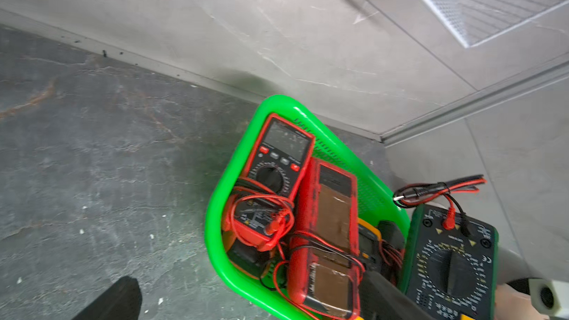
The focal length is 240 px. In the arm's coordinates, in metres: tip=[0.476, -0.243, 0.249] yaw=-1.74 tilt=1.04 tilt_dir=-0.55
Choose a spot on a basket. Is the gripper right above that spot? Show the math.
Basket: at (377, 209)
Spot straight below the gripper: (141, 284)
Gap right in the picture ≈ 0.396 m
Gap up in the picture ≈ 0.120 m
Picture right, in the arm's axes = (cos(yaw), sin(yaw)) = (cos(-1.74), sin(-1.74)) = (-0.168, -0.986)
Picture up, in the arm's axes = (-sin(yaw), cos(yaw)) = (0.986, -0.168)
Move = gap right × picture right + gap up × picture up = 0.396 × (-0.168, -0.986) + 0.120 × (0.986, -0.168) = (0.052, -0.411) m
Goal = tip + move = (0.476, -0.243) + (0.052, -0.411) = (0.528, -0.654) m
Length of the move = √(0.052² + (-0.411)²) = 0.414 m
Lined up (within 0.02 m)? 0.414 ≥ 0.02, so no
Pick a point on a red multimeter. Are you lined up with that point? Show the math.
Red multimeter: at (282, 151)
Spot straight below the gripper: (141, 284)
Gap right in the picture ≈ 0.129 m
Gap up in the picture ≈ 0.150 m
Picture right, in the arm's axes = (cos(yaw), sin(yaw)) = (cos(-1.74), sin(-1.74)) = (-0.168, -0.986)
Picture up, in the arm's axes = (-sin(yaw), cos(yaw)) = (0.986, -0.168)
Move = gap right × picture right + gap up × picture up = 0.129 × (-0.168, -0.986) + 0.150 × (0.986, -0.168) = (0.126, -0.152) m
Goal = tip + move = (0.476, -0.243) + (0.126, -0.152) = (0.602, -0.395) m
Length of the move = √(0.126² + (-0.152)²) = 0.197 m
Lined up (within 0.02 m)? 0.197 ≥ 0.02, so no
